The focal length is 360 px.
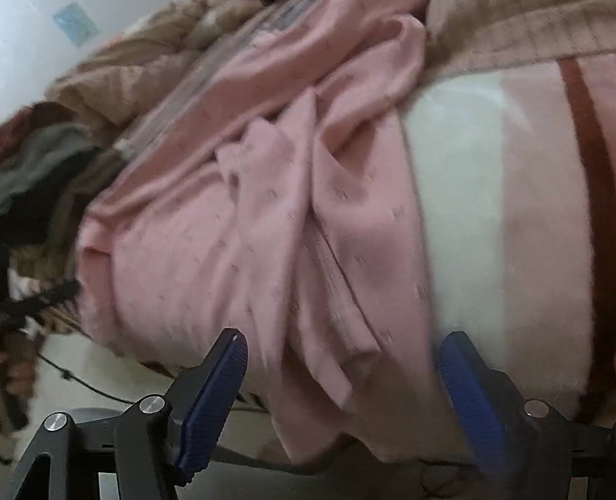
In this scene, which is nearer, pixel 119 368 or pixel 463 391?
pixel 463 391

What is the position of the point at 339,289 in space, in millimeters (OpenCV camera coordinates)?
(12, 15, 136)

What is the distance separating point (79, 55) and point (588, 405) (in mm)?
3206

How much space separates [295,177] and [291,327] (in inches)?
2.60

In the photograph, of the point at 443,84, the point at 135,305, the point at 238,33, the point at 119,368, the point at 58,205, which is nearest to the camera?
the point at 443,84

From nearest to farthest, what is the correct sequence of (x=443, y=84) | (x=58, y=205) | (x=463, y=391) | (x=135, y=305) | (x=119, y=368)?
(x=463, y=391)
(x=443, y=84)
(x=135, y=305)
(x=58, y=205)
(x=119, y=368)

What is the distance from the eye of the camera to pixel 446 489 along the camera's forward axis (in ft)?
1.26

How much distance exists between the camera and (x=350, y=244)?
0.453 ft

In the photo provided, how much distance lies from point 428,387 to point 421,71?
0.541ft

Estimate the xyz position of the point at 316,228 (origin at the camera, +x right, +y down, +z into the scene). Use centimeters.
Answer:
(0.4, -0.9, 14.8)

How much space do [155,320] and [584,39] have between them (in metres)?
0.31

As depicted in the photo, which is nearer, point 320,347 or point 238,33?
point 320,347

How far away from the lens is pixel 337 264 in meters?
0.14

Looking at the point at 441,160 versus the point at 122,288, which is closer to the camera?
the point at 441,160

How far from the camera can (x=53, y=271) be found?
454 millimetres

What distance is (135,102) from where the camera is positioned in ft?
2.73

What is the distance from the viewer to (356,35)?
7.80 inches

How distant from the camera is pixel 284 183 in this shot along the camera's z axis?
0.16 metres

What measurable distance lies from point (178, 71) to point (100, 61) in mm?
252

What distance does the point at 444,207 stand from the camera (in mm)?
122

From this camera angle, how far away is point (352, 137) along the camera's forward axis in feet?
0.55

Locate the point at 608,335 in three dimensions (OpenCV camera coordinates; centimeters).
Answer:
(9.1, 2.7, 7.7)
